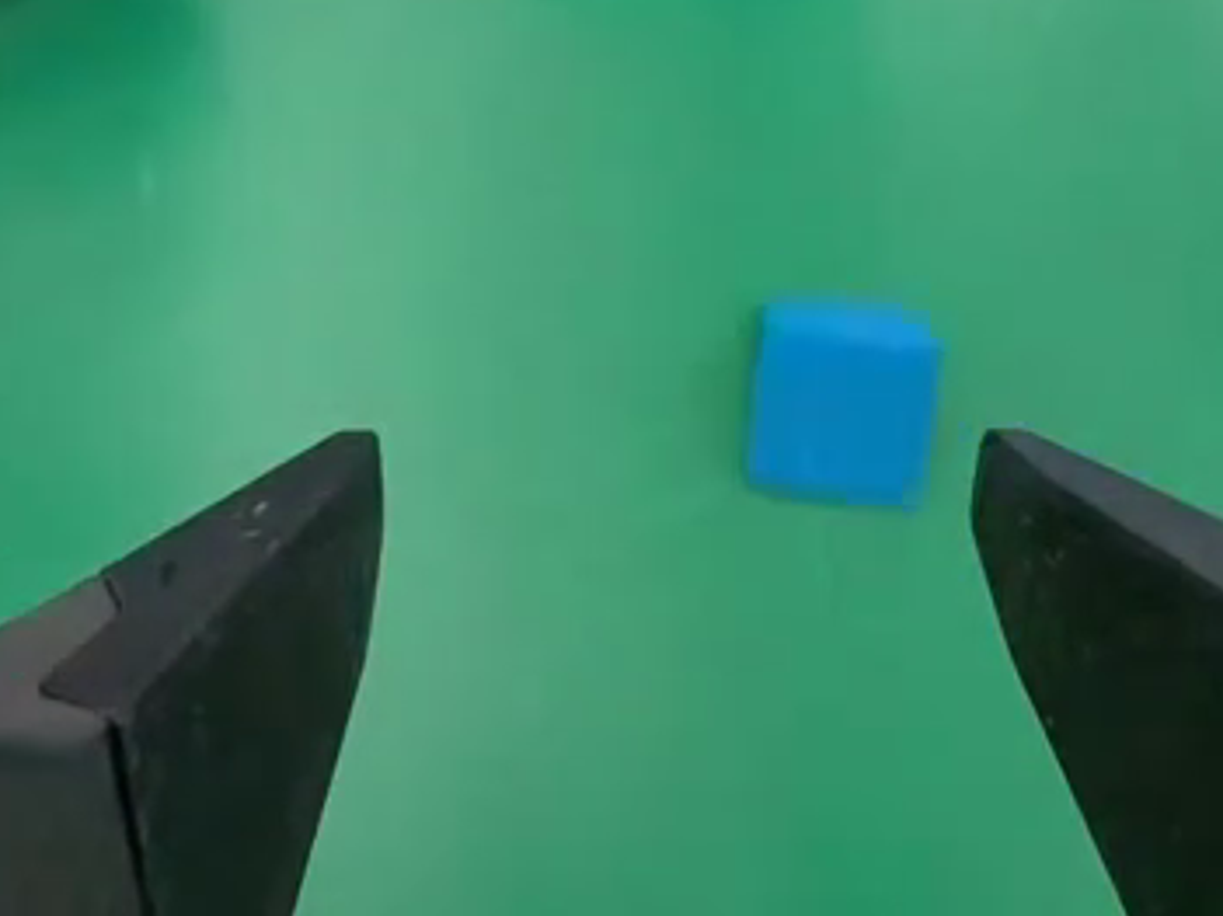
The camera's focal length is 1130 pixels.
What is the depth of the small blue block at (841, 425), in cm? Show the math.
Physical size ≈ 3.5 cm
Edge pixels: (835, 501), (853, 303)
Apparent size = √((853 − 835)² + (501 − 303)²) = 199 px
Depth = focal length × physical size / apparent size = 1130 × 3.5 / 199 = 19.9 cm
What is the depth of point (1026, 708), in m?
0.184
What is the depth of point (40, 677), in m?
0.061
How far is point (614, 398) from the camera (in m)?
0.213
